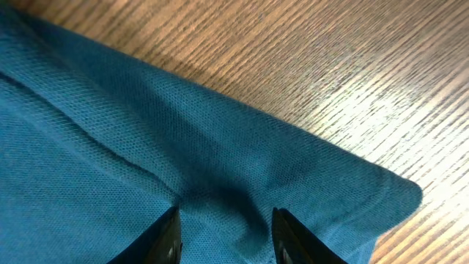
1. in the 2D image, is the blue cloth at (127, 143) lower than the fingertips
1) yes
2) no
2
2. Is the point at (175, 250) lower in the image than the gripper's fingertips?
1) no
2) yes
2
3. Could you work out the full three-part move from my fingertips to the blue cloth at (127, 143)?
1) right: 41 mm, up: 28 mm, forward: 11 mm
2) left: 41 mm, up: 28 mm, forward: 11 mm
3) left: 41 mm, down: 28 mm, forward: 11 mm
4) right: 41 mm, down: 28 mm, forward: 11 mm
2
